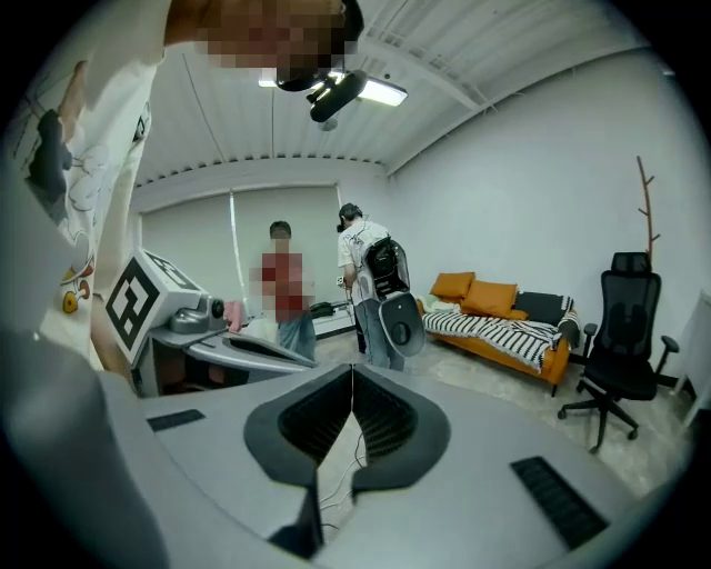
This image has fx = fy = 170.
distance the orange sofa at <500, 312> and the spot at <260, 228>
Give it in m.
3.37 m
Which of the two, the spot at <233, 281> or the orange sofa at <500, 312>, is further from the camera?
the spot at <233, 281>
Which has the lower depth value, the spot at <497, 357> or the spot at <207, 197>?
the spot at <497, 357>
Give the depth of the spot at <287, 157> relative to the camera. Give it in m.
2.23 m
